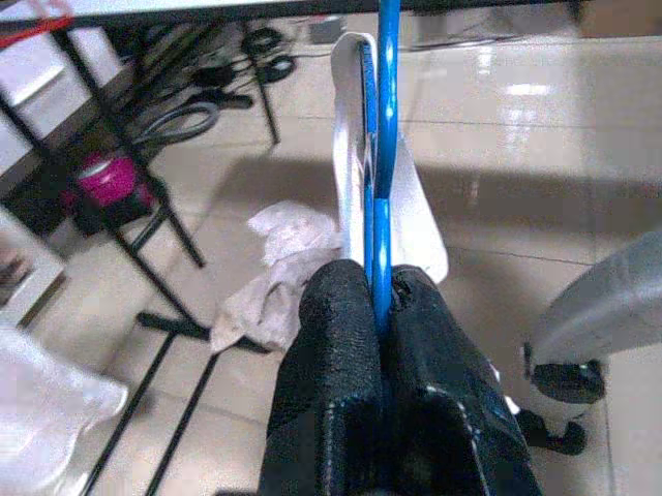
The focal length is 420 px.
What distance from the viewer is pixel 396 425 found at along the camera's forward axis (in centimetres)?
6.3

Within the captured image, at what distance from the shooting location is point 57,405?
58.7 cm

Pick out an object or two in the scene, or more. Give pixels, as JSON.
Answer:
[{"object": "tiled floor", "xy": [539, 94]}]

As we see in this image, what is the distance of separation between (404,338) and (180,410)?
0.95m

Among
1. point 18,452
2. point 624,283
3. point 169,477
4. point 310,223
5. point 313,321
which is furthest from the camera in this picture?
point 310,223

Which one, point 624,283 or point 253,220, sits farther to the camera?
point 253,220

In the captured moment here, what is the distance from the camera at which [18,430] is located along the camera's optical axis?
1.825 feet

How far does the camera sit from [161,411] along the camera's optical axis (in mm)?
900

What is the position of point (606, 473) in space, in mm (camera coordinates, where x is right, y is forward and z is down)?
(475, 732, 393)

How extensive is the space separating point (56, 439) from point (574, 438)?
2.763ft

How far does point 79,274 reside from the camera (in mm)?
1162

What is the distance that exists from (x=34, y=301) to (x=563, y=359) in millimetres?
1148

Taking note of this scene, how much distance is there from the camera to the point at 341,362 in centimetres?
6.1

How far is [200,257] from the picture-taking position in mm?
1119

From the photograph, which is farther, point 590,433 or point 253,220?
point 253,220

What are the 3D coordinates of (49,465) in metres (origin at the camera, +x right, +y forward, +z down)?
(-0.420, 0.614, 0.318)

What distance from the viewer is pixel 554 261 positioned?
0.98m

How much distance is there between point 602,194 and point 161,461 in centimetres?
120.4
